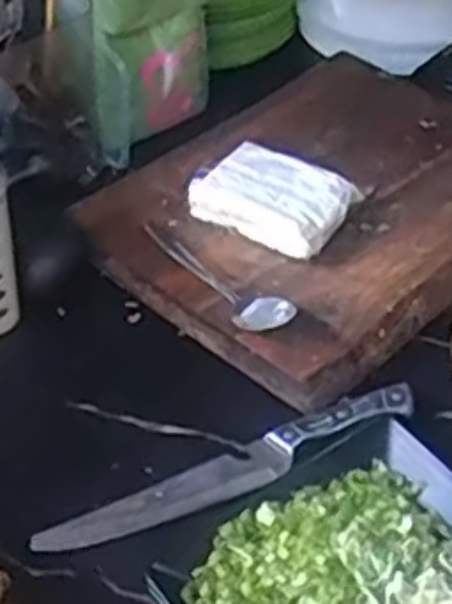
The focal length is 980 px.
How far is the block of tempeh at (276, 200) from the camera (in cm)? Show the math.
Edge pixels: (202, 170), (339, 227)
Actual span parallel to the image plane ≈ 12.0 cm
Span in the image = √((339 - 202)² + (227 - 170)²) = 148 px
Depth = focal length × actual span / span in the image = 980 × 12.0 / 148 = 79.5 cm
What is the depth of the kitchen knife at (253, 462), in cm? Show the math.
Edge pixels: (40, 552), (411, 389)
Actual span parallel to the image plane ≈ 26.8 cm
Span in the image = √((411 - 40)² + (552 - 389)²) = 405 px
Depth = focal length × actual span / span in the image = 980 × 26.8 / 405 = 64.8 cm
